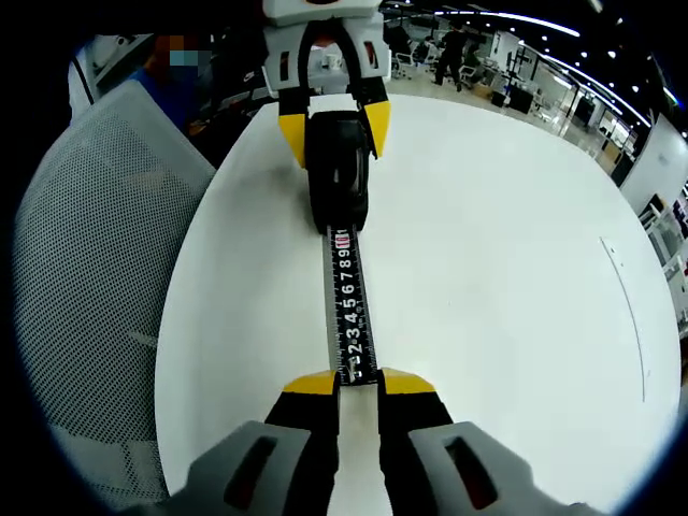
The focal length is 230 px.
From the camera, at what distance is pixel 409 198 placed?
0.22 meters

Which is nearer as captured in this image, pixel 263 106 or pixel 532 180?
pixel 532 180

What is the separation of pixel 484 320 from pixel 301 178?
8.83 inches

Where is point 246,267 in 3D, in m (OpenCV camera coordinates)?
(-0.086, 0.002, 0.174)

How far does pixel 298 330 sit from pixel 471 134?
0.41 meters

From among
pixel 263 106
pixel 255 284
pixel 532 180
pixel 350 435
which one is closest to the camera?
pixel 350 435

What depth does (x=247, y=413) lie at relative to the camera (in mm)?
115

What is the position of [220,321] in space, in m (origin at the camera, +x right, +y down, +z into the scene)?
(-0.099, 0.044, 0.149)

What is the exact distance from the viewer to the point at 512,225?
7.99 inches

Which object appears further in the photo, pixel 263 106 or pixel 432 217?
pixel 263 106

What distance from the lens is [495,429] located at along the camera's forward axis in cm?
10.4

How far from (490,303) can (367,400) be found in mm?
119

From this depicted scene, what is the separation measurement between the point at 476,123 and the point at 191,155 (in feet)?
1.71

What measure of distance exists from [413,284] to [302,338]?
3.50 inches

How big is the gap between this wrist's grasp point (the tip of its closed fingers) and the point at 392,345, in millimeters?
30

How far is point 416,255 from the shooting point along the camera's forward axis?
18.0 centimetres

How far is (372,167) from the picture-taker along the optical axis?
246mm

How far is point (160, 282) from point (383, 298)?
0.23m

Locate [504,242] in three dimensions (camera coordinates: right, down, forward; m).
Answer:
(0.153, -0.022, 0.190)

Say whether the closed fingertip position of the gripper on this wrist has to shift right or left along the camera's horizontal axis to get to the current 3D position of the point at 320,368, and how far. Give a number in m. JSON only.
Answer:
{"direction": "left", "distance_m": 0.024}

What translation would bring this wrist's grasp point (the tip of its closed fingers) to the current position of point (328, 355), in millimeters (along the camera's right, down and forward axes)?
(-19, -3, 14)

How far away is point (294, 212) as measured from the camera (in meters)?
0.21

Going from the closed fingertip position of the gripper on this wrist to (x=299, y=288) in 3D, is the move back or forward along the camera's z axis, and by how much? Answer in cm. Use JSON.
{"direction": "forward", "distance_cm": 3.9}

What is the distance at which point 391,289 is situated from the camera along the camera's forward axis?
0.16 m

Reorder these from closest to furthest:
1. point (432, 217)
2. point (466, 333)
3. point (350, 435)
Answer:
point (350, 435) → point (466, 333) → point (432, 217)

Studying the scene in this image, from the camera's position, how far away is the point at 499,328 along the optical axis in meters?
0.14

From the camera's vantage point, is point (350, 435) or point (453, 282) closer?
point (350, 435)
